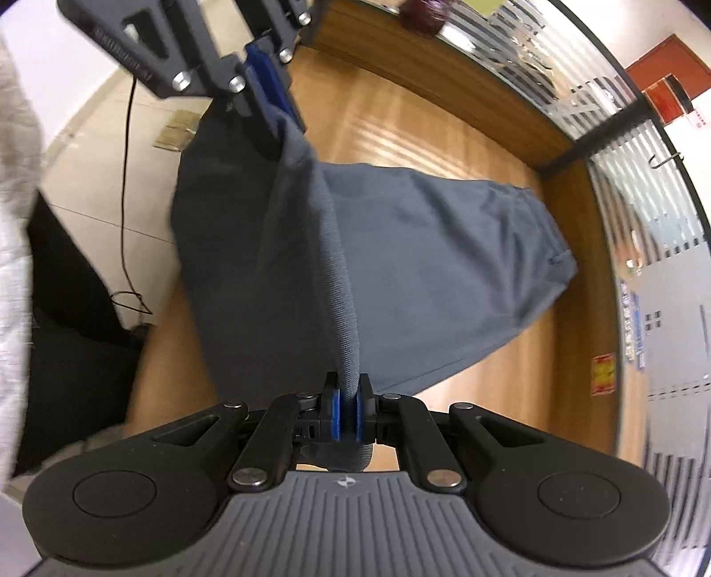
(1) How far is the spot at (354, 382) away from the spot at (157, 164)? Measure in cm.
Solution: 129.0 cm
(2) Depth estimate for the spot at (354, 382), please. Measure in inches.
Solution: 4.5 in
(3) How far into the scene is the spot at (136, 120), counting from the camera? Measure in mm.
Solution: 1019 mm
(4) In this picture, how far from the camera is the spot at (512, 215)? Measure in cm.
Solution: 43.7 cm
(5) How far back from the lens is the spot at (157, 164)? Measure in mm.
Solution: 1021 mm
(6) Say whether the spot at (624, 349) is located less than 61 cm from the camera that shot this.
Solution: yep
